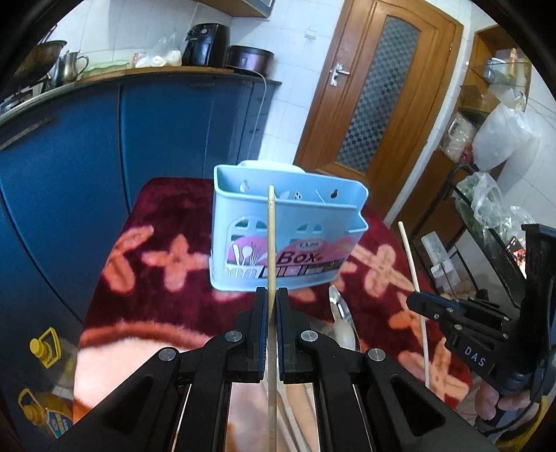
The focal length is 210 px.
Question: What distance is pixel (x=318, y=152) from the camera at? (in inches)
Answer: 58.7

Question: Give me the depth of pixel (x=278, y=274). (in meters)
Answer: 0.265

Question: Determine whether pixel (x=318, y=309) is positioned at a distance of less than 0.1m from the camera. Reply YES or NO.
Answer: NO

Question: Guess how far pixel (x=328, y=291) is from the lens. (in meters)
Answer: 0.299

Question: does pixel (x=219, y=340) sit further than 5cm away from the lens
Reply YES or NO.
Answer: YES

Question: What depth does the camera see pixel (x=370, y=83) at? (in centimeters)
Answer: 106.1

